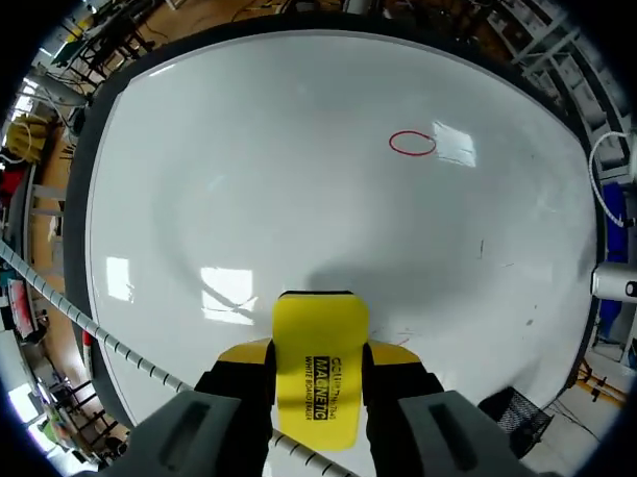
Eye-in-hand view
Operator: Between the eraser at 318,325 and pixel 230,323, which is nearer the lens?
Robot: the eraser at 318,325
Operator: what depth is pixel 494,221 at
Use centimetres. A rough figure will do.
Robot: 16 cm
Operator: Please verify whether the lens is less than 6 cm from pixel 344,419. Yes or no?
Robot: no
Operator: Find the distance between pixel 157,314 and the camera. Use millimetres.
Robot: 161 mm
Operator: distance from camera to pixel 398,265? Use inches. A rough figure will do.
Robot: 6 in
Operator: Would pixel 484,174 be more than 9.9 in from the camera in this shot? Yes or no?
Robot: no
